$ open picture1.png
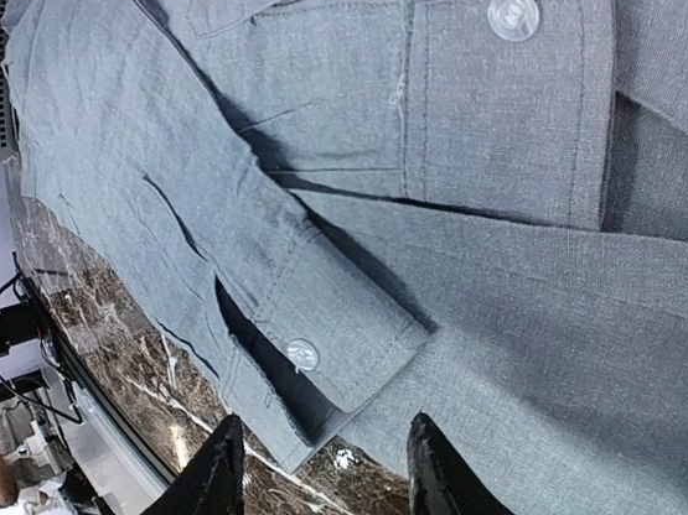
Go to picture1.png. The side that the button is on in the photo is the right.
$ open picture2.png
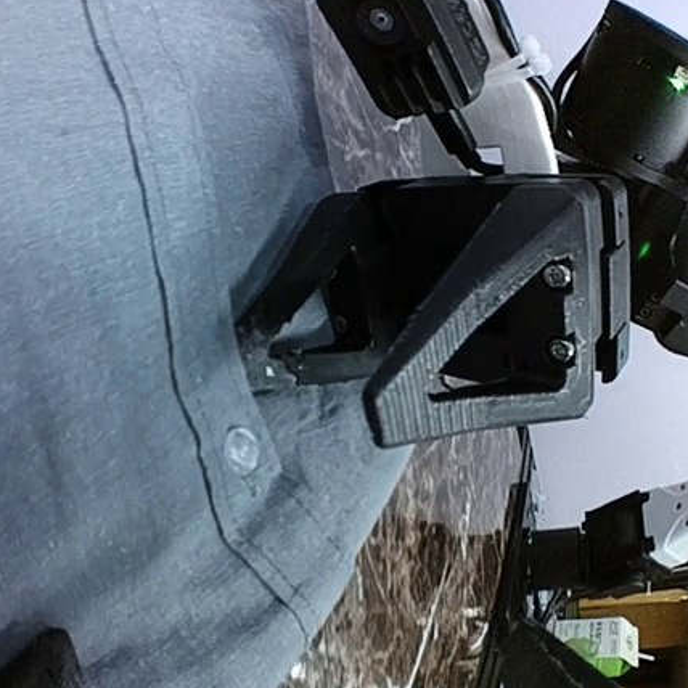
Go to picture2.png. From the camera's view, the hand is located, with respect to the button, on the right.
